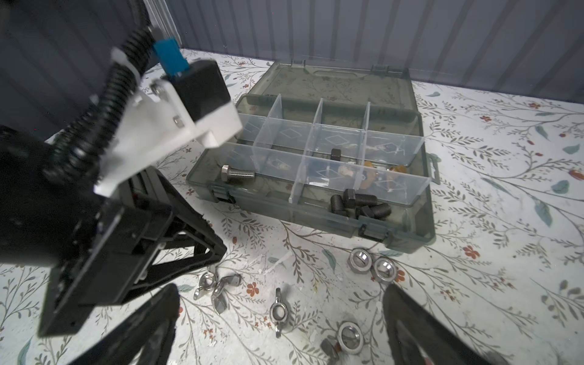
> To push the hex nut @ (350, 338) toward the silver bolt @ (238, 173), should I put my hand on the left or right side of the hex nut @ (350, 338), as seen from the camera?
right
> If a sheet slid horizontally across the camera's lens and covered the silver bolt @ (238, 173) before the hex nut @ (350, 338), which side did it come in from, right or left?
left
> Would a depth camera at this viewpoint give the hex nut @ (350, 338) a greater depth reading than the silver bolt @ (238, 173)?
no
